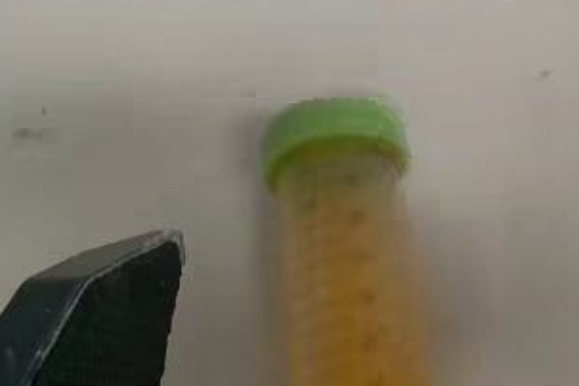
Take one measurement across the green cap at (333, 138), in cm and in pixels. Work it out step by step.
Real size ≈ 3.1 cm
Edges: (264, 147), (404, 129)
Size in pixels = √((404 - 264)² + (147 - 129)²) = 141 px
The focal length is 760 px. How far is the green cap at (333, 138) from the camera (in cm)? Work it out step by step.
Distance = focal length × real size / size in pixels = 760 × 3.1 / 141 = 16.7 cm
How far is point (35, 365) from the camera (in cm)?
6.4
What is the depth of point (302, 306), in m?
0.151
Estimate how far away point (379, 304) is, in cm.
14.9
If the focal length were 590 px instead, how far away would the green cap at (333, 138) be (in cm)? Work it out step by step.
Distance = focal length × real size / size in pixels = 590 × 3.1 / 141 = 13.0 cm
